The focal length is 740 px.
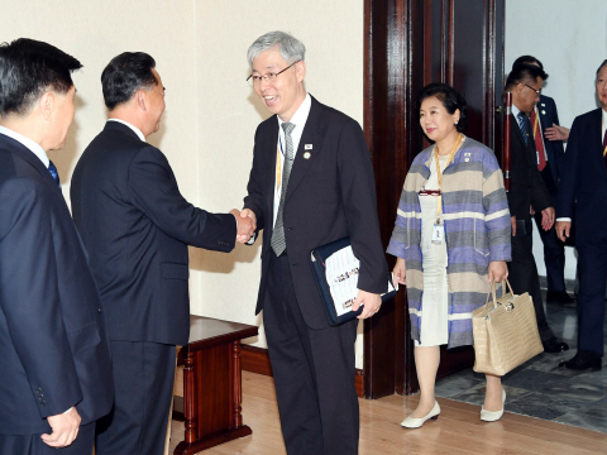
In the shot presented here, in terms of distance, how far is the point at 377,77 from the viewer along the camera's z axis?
401 centimetres

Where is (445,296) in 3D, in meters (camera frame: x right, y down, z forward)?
(0.69, 0.33, 3.58)

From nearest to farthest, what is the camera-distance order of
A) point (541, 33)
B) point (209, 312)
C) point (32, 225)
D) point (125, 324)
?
point (32, 225), point (125, 324), point (209, 312), point (541, 33)

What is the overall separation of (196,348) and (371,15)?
1962 millimetres

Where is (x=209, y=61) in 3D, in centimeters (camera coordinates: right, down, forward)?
(-61, -108, 481)

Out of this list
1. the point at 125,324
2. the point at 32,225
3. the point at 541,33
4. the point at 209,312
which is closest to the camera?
the point at 32,225

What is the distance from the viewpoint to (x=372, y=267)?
8.73 feet

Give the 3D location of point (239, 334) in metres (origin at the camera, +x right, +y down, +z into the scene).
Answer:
(-0.31, 0.52, 3.63)

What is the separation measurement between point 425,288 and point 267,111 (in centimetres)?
163

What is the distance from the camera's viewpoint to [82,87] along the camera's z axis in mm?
4163

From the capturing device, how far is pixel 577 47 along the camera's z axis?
24.0ft

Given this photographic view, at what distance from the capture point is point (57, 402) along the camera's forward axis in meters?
1.72

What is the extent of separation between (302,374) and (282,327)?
20cm

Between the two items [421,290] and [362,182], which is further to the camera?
[421,290]

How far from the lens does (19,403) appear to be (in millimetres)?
1751

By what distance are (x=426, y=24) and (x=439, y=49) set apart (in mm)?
160

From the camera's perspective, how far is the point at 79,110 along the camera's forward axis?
4.16 m

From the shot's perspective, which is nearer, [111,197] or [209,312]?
[111,197]

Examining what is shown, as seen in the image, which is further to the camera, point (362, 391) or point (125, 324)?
point (362, 391)

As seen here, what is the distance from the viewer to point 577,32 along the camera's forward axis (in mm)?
7287

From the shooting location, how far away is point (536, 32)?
7597 mm

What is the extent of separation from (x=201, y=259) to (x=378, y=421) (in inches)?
70.4

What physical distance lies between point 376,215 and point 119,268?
0.92 meters
